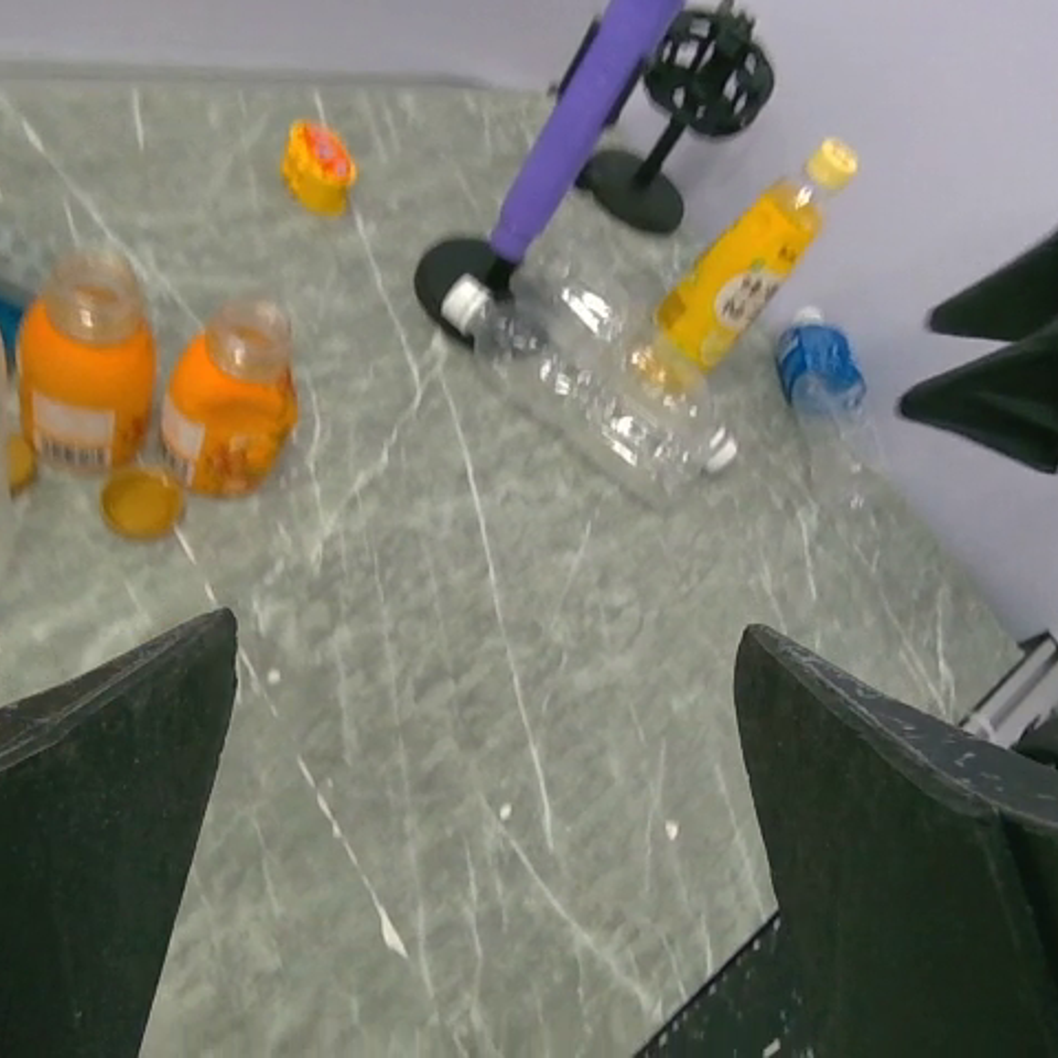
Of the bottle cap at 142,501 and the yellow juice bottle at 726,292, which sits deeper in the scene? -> yellow juice bottle
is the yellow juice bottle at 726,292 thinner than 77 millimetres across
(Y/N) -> Y
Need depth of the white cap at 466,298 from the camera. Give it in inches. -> 23.5
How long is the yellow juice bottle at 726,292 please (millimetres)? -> 177
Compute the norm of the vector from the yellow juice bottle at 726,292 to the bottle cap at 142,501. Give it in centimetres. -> 41.7
